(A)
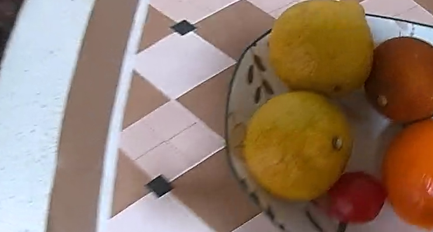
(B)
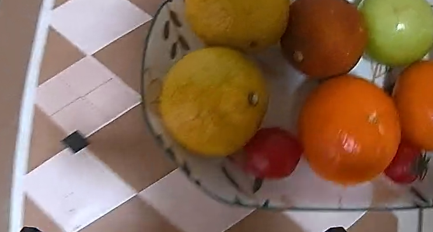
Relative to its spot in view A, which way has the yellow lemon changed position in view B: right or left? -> left
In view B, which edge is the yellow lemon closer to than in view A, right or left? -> left
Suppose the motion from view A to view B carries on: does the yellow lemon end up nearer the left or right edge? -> left
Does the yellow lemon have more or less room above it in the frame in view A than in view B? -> more
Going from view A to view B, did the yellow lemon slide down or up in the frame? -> up
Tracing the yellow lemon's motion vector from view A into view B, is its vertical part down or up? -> up
